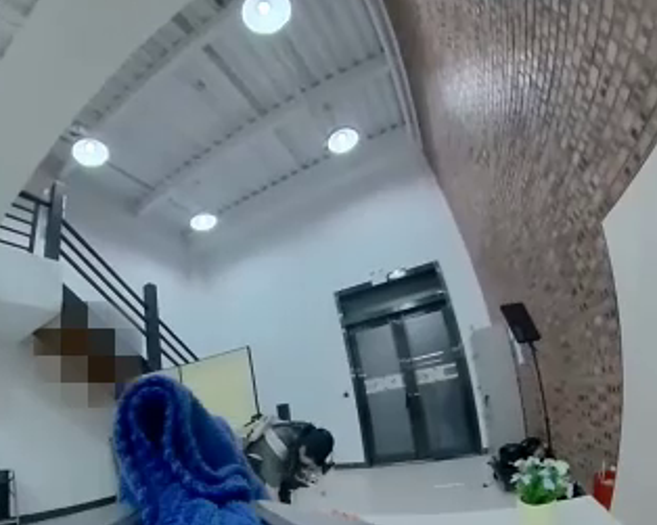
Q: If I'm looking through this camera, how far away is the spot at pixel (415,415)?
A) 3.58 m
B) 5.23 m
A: B)
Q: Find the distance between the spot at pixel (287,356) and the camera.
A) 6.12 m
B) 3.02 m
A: A)
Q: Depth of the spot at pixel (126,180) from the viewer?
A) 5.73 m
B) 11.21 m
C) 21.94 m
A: A)
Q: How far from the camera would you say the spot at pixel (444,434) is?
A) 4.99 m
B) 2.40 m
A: A)
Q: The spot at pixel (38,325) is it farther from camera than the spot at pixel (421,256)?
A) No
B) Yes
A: A)
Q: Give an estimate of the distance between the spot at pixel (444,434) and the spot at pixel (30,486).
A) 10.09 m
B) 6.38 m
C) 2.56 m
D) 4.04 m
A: B)
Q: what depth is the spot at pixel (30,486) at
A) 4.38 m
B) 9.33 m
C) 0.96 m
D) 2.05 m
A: D)
